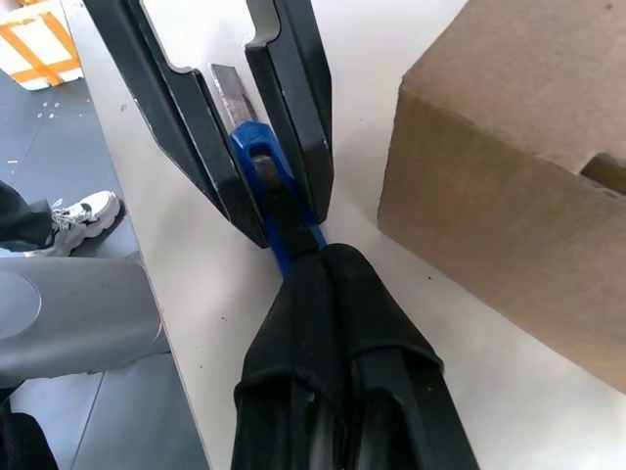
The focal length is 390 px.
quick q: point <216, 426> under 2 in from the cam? No
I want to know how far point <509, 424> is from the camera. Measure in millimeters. Close to 90 mm.
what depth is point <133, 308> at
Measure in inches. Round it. Its depth is about 13 in.
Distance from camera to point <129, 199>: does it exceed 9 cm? Yes
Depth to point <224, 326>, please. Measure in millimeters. It's 111 mm away.
